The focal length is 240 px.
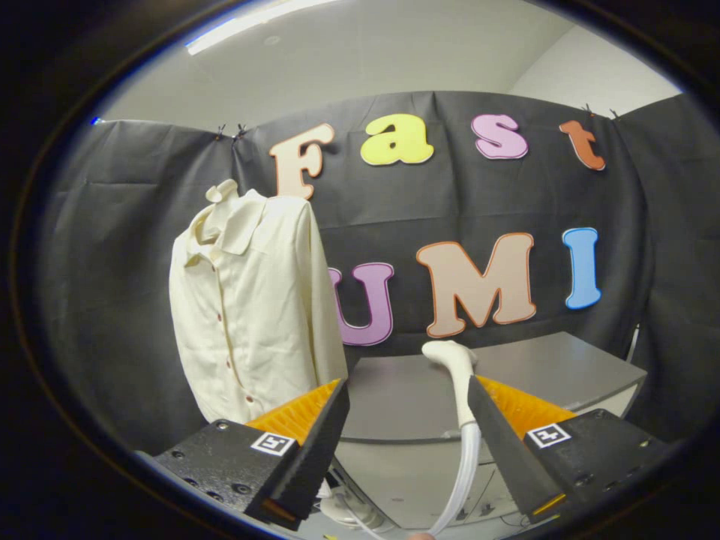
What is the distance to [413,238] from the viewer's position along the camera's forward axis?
0.67 metres

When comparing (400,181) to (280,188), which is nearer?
(400,181)

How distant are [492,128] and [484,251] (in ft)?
1.64

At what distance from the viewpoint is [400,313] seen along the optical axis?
699 mm

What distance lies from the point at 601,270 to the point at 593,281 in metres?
0.06

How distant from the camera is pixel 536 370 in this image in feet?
1.07

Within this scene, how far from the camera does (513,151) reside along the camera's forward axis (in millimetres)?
570

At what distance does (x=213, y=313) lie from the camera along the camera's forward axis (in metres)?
0.39

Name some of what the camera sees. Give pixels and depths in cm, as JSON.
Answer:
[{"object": "cream button-up shirt", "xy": [253, 300], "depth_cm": 37.2}]

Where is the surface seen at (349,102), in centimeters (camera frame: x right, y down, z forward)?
(-9.3, -74.9, 72.5)

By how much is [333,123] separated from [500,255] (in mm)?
791

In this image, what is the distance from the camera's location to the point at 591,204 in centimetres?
49.1

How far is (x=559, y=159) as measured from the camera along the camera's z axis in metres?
0.52

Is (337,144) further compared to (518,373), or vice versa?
(337,144)

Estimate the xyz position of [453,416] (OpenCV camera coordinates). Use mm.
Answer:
(122, 246, 269)

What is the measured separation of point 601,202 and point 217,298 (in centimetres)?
112.5

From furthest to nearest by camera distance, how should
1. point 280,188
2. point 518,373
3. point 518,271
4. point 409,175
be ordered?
point 280,188 > point 409,175 > point 518,271 > point 518,373

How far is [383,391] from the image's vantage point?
0.38 m
